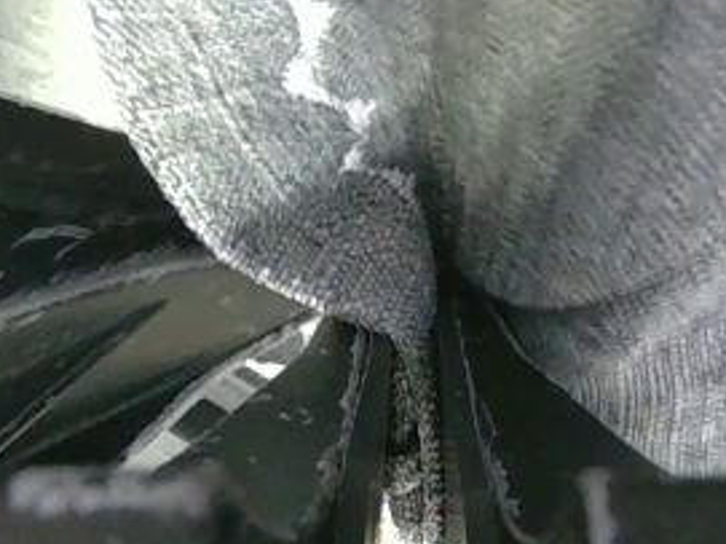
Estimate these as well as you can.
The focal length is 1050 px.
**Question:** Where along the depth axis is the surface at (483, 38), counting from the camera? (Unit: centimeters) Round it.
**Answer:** Roughly 10 cm from the viewpoint.

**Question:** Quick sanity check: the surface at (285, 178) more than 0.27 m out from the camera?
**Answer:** no

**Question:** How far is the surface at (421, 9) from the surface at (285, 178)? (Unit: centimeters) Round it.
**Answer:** Just about 2 cm.

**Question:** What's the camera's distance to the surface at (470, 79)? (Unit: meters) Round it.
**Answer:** It's 0.10 m away.

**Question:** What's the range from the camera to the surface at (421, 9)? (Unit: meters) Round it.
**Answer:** It's roughly 0.10 m from the lens.

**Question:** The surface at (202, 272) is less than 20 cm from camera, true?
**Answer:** yes

